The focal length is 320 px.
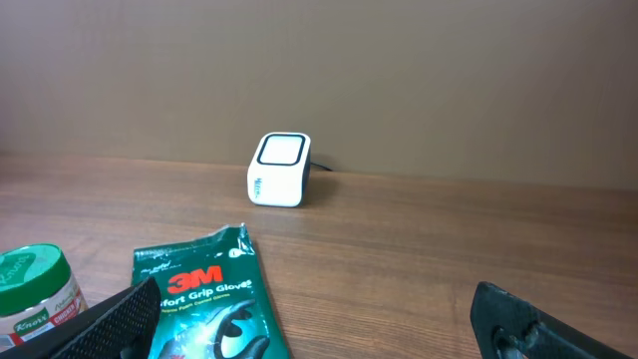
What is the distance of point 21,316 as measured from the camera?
0.837 ft

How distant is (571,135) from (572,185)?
9.6 centimetres

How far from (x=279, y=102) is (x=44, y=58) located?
51.8 cm

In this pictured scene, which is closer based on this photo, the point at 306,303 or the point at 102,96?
the point at 306,303

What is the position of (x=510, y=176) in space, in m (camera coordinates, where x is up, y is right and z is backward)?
(0.004, 0.351, -0.578)

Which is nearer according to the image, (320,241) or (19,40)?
(320,241)

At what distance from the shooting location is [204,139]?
67.7 cm

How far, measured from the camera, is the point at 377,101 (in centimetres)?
57.0

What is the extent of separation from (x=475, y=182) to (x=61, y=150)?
0.93m

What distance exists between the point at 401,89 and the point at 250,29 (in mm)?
281

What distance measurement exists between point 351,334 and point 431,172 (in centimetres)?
38.9

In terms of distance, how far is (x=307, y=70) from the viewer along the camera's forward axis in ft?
1.88

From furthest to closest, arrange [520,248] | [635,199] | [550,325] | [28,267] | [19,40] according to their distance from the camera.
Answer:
1. [19,40]
2. [635,199]
3. [520,248]
4. [28,267]
5. [550,325]

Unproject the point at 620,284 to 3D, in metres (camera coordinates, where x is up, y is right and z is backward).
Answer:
(-0.116, 0.333, -0.351)

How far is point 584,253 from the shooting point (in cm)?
39.9

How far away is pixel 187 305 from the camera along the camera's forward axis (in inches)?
12.26

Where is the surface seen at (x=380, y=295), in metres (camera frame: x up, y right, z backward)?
(-0.125, 0.069, -0.345)

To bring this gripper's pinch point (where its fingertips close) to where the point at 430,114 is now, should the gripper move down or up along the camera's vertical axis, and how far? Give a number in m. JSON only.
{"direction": "up", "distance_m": 0.146}

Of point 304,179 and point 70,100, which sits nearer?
point 304,179

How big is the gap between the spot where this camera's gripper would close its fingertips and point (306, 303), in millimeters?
261

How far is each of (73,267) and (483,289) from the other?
471 mm

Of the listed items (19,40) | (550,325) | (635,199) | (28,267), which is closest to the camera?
(550,325)

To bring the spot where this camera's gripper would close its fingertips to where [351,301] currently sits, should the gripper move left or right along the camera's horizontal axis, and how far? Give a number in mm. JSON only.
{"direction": "right", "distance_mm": 37}

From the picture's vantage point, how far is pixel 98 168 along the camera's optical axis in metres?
0.69

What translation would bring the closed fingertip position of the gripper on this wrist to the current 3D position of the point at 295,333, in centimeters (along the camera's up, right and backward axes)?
(-11.2, -1.9, -20.9)

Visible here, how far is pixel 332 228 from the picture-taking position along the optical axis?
0.46 m

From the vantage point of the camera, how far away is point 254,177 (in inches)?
20.03
